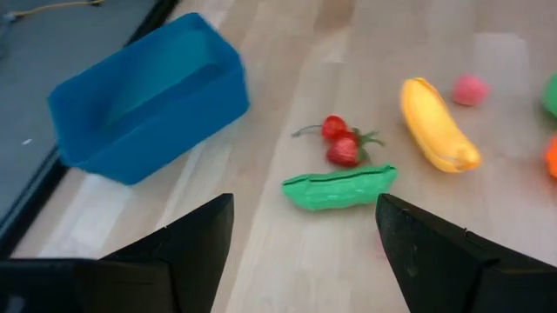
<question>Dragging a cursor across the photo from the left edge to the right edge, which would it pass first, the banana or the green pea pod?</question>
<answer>the green pea pod</answer>
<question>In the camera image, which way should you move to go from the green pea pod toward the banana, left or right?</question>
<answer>right</answer>
